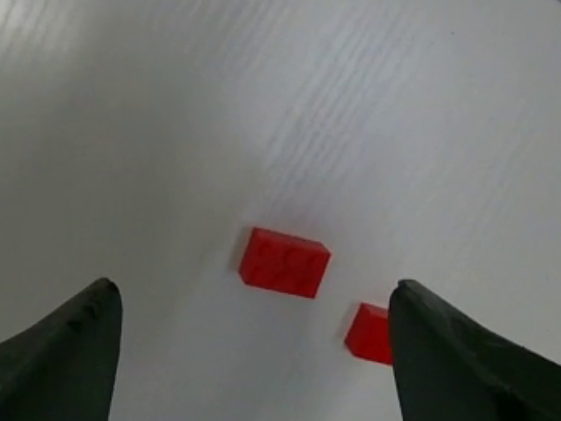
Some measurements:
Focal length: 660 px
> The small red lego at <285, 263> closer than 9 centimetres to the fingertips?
Yes.
